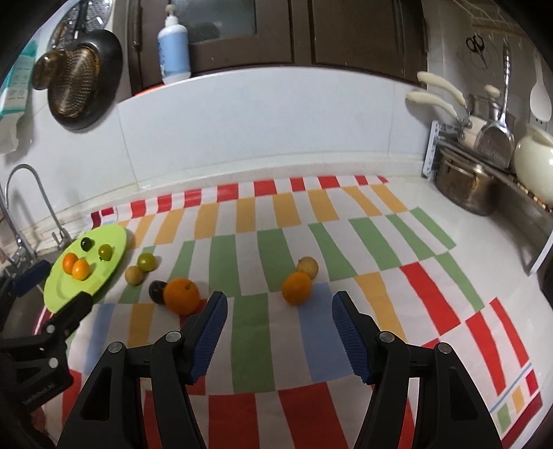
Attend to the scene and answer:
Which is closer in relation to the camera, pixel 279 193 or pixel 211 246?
pixel 211 246

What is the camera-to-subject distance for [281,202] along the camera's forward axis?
38.0cm

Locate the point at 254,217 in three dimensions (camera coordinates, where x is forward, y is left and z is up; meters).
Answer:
(0.349, 0.041, 0.034)

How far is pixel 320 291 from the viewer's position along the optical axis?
0.753 ft

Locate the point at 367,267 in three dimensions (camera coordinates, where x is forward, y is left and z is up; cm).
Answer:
(25.3, -11.1, -3.7)

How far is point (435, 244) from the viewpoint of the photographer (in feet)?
0.889

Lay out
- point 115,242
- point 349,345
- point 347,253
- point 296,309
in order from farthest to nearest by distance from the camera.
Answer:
1. point 115,242
2. point 347,253
3. point 296,309
4. point 349,345

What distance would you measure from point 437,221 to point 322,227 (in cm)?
22.4

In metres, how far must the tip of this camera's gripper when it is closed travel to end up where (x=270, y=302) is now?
0.099

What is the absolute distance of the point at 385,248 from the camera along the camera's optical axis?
277mm

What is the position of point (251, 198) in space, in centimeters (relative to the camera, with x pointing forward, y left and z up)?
(40.1, 5.5, 7.5)

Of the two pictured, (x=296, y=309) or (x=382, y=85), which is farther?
(x=382, y=85)

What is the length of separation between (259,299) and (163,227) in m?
0.239

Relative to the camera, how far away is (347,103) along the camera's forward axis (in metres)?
0.360

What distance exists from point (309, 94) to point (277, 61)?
0.116 m

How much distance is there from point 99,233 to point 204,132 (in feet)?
0.978

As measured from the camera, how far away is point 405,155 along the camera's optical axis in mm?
455

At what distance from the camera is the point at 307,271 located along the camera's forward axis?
0.230 meters

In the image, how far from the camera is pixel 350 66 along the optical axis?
354 mm

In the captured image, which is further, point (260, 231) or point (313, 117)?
point (313, 117)

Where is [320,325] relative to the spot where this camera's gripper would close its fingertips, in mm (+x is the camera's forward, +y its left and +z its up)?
(68, -39, -50)

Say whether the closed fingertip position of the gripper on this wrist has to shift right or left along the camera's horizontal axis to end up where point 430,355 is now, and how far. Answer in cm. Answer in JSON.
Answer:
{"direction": "right", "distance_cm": 6.1}

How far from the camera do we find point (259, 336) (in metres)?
0.190

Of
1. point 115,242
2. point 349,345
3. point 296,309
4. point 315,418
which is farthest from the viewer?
point 115,242

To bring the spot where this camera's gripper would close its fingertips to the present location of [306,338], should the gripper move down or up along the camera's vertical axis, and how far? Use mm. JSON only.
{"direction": "down", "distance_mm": 60}

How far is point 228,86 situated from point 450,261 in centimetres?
47.0

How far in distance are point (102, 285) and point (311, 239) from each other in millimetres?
330
